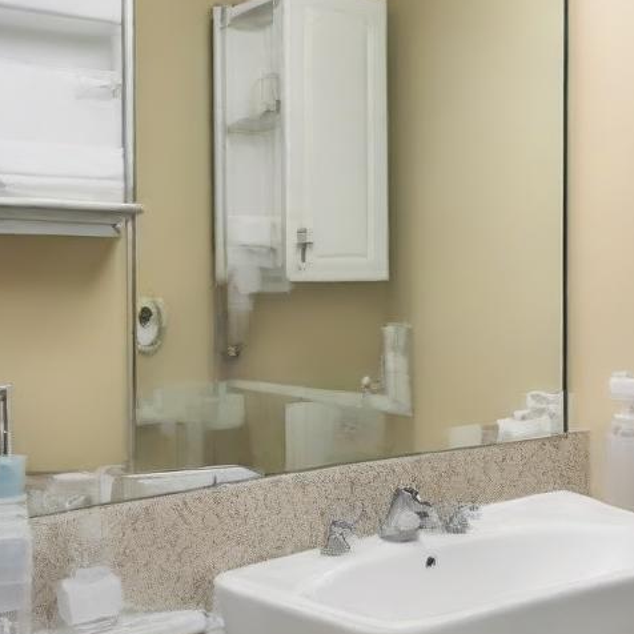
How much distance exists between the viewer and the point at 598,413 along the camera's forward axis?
8.03ft

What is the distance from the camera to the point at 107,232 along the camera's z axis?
1882 millimetres

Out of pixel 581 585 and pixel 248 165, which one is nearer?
pixel 581 585

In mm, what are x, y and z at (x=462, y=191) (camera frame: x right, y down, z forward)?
(284, -245, 2306)

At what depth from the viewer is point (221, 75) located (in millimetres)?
1987

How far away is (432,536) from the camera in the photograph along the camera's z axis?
2091 millimetres

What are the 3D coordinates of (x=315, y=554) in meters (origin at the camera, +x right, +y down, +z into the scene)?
(0.00, 0.40, 2.04)

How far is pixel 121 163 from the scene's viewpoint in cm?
189

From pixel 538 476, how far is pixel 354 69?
896mm

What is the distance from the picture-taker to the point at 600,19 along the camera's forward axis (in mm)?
2405

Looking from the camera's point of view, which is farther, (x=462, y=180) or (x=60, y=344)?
(x=462, y=180)

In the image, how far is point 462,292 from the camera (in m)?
2.31

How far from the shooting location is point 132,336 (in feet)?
6.25

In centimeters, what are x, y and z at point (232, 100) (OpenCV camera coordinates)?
(-14, -36, 200)

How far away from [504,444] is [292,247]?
623 mm

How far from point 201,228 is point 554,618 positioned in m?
0.83

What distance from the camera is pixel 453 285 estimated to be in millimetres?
2297

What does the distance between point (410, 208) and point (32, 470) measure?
0.85 meters

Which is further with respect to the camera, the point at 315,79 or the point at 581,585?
the point at 315,79

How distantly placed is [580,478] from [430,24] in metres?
0.98

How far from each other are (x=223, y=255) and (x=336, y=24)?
48 centimetres
